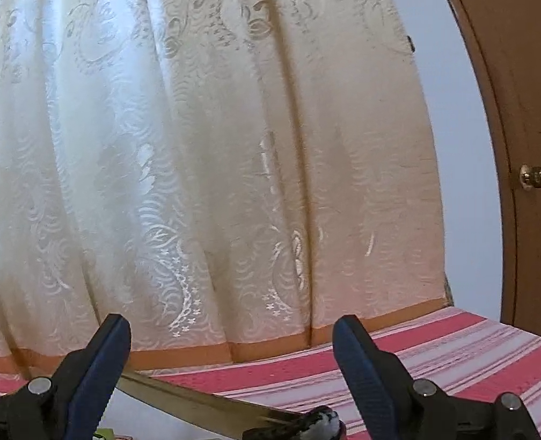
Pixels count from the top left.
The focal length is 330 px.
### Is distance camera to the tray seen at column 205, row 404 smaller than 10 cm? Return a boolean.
False

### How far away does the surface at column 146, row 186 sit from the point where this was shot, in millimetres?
About 360 mm

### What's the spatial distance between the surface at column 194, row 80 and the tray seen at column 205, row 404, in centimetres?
About 37.4 cm

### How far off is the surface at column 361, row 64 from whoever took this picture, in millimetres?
About 406 mm

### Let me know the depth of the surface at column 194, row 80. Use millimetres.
About 395 mm

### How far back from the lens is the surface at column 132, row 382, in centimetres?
About 29.2 cm

